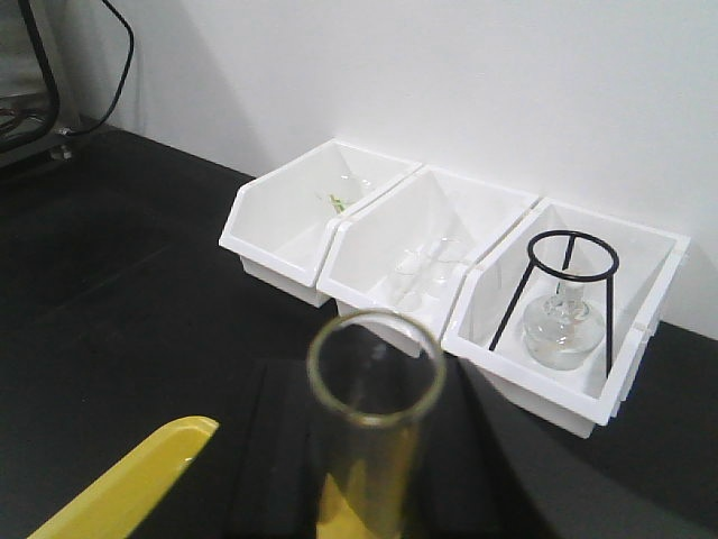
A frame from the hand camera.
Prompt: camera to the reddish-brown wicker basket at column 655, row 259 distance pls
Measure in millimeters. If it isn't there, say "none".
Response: none

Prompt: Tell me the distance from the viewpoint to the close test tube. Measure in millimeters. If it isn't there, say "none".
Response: 84 mm

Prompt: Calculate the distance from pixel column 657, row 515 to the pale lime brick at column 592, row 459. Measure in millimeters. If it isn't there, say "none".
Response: none

